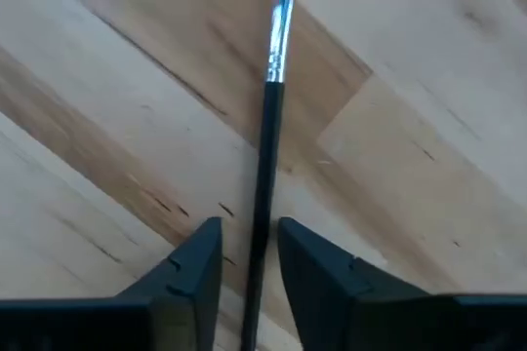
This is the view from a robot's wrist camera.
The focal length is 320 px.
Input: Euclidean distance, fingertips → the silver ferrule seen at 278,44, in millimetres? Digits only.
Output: 61
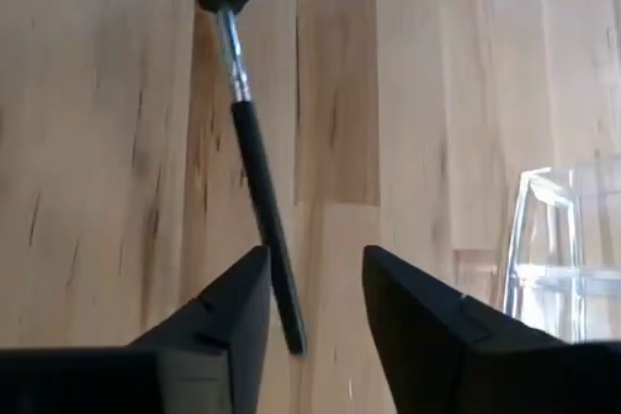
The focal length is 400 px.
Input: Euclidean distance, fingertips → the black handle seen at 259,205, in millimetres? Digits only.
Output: 30
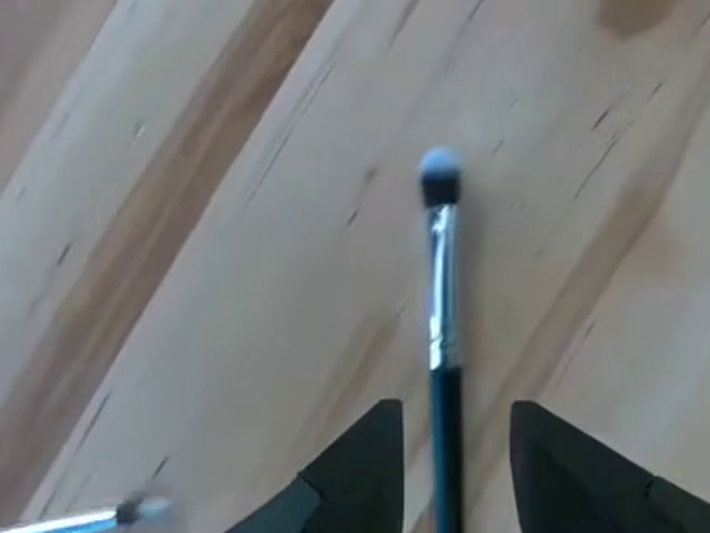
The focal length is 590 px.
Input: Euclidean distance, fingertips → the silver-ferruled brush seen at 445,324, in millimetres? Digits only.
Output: 46
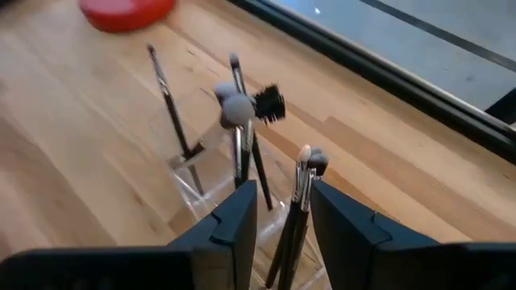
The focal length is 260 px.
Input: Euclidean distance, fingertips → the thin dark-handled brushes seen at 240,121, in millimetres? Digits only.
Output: 67
